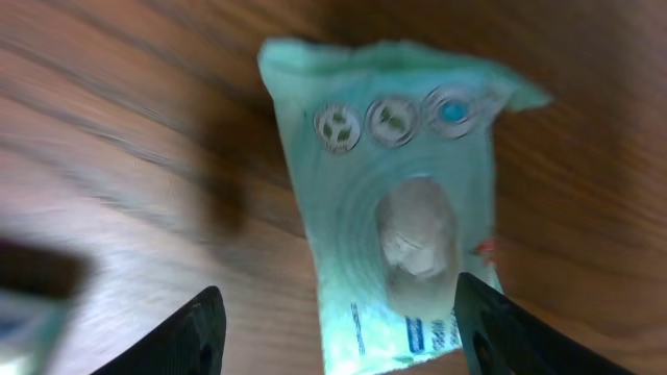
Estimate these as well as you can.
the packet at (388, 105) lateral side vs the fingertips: Right.
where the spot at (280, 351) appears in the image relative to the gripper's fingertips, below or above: Below.
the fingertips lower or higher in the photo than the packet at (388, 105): Lower.
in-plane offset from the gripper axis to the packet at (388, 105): Right 1.9 cm / up 4.8 cm.
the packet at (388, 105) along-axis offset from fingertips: 4.3 cm.
